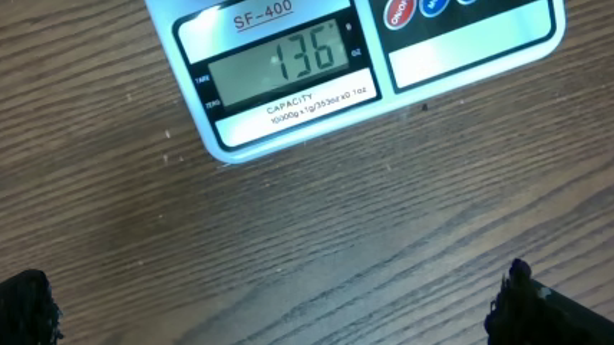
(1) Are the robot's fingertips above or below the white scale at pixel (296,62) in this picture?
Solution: Below
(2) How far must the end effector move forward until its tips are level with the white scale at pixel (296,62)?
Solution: 104 mm
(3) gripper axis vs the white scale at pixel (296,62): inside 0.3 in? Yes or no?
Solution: No
